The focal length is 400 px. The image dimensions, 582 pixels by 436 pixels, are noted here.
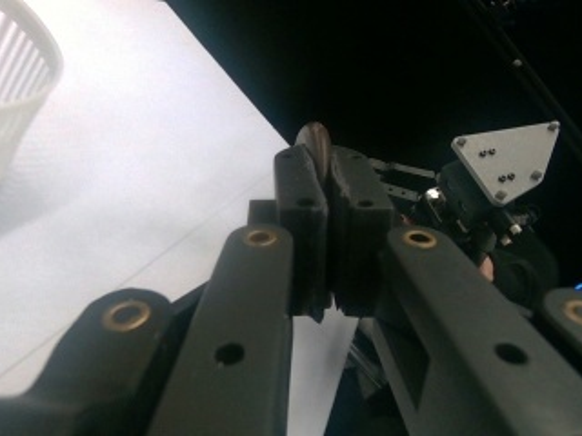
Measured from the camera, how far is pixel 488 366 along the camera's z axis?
0.166ft

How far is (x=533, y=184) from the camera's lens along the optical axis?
26.0 centimetres

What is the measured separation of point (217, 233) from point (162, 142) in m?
0.110

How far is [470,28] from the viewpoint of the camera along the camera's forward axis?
1076mm

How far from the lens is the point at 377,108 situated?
3.931 feet

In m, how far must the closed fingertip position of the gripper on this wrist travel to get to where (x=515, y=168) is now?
0.217

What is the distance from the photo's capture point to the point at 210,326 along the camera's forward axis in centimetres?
5.8

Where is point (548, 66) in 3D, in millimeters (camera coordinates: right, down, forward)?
(721, -426, 1097)

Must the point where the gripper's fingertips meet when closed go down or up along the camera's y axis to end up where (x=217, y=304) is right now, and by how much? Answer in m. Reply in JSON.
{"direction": "down", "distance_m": 0.018}

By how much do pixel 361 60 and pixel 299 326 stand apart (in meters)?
0.974

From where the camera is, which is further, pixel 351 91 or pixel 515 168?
pixel 351 91

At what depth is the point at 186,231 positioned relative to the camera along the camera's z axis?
0.351m

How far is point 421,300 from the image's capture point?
0.211ft

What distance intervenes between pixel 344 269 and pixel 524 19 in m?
1.300

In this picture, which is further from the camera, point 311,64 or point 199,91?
point 311,64

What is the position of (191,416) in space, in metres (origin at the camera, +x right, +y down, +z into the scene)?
(-0.011, 0.023, 0.045)

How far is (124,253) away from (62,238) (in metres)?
0.043

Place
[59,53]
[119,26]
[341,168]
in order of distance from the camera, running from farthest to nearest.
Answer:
[119,26]
[59,53]
[341,168]

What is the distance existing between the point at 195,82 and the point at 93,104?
17.5 centimetres

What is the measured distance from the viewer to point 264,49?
119.6 cm

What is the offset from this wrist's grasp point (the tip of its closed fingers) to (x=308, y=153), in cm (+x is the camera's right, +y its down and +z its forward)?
(0.0, -1.4, 0.7)

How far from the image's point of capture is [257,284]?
0.067 m

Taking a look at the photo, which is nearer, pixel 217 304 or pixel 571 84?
pixel 217 304

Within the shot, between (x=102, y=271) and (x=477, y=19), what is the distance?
46.04 inches

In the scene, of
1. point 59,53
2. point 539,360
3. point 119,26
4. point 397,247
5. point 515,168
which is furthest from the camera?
point 119,26

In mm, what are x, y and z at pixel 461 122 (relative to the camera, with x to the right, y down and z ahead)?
(506, -284, 1171)

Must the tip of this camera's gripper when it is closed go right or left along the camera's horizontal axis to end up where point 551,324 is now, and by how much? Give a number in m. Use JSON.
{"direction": "right", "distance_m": 0.034}
